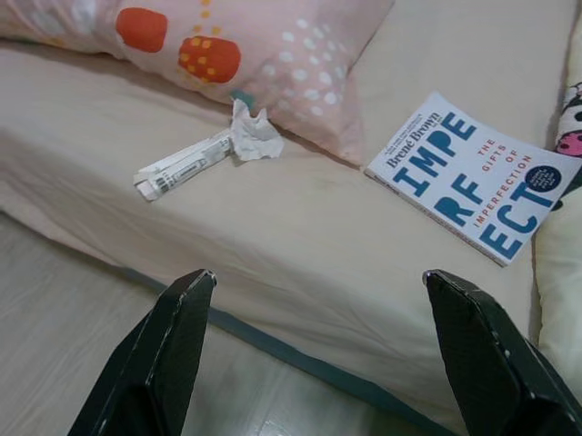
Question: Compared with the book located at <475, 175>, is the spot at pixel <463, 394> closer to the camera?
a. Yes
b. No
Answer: a.

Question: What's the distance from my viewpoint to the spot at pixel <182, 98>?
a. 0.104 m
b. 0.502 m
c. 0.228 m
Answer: b.

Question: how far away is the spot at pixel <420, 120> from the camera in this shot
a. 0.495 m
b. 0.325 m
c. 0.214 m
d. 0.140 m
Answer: a.

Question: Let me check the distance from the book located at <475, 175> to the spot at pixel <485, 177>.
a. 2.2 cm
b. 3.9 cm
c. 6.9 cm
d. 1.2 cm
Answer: d.

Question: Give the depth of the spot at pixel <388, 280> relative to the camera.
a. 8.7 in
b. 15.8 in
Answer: b.

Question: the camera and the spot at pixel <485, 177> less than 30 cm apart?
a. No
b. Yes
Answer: a.

